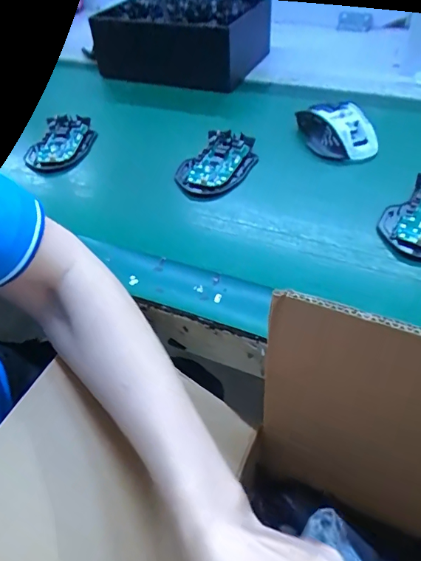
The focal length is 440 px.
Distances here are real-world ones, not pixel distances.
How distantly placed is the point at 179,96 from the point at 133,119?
105 millimetres

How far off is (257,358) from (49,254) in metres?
0.173

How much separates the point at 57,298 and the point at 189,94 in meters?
0.483

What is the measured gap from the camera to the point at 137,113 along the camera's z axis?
72.1 centimetres

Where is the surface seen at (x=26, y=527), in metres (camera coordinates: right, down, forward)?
(-0.119, 0.160, 0.284)

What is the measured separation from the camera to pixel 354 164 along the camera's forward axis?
49.1 centimetres

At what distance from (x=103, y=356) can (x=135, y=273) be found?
11.1 centimetres

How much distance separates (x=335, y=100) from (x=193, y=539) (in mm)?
552

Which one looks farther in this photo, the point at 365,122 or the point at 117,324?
the point at 365,122

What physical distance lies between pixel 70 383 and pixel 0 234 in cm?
12.4

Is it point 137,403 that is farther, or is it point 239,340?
point 239,340

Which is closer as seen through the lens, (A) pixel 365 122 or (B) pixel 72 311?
(B) pixel 72 311

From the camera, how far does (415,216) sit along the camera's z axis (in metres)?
0.401

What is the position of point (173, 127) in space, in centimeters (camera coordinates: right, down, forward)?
(-5.5, -23.2, 66.6)

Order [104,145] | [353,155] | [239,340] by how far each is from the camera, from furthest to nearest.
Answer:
[104,145], [353,155], [239,340]

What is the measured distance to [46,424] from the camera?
307 millimetres

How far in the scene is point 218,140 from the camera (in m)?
0.535

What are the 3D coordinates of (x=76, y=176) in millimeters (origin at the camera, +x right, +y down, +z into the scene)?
(-250, -195, 820)

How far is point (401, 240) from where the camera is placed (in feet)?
1.298

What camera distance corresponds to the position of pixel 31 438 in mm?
301

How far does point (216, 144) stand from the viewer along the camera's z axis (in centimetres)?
53.1

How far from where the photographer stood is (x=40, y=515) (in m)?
0.289

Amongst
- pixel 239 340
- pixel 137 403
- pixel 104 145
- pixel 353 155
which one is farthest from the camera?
pixel 104 145
